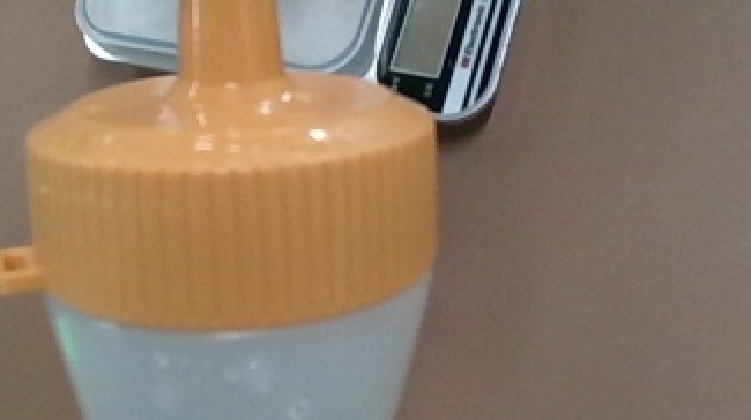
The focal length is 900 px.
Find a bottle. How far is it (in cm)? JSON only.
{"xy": [227, 255], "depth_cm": 9.8}
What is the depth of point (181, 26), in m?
0.110
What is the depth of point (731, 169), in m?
0.332
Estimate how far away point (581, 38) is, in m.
0.368
